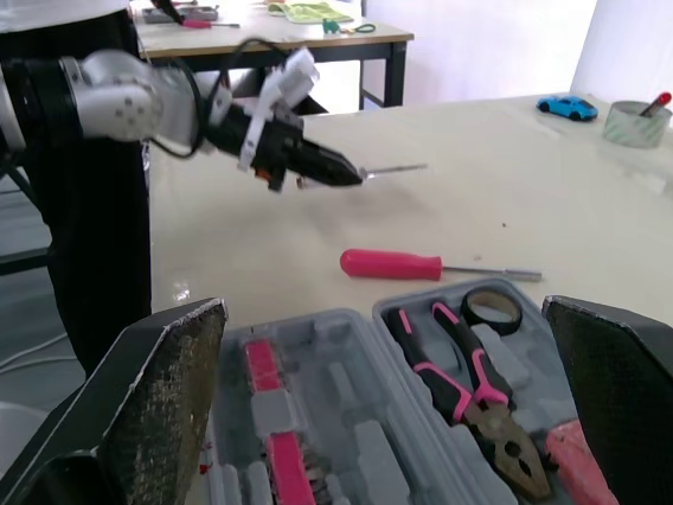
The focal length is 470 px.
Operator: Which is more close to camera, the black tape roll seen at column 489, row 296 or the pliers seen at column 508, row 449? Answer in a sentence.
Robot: Out of the black tape roll seen at column 489, row 296 and the pliers seen at column 508, row 449, closest to the camera is the pliers.
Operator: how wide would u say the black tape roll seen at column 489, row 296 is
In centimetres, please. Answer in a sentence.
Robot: Side to side, the width of the black tape roll seen at column 489, row 296 is about 4.1 centimetres.
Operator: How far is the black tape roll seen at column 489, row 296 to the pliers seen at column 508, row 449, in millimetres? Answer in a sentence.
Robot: The distance of the black tape roll seen at column 489, row 296 from the pliers seen at column 508, row 449 is about 123 millimetres.
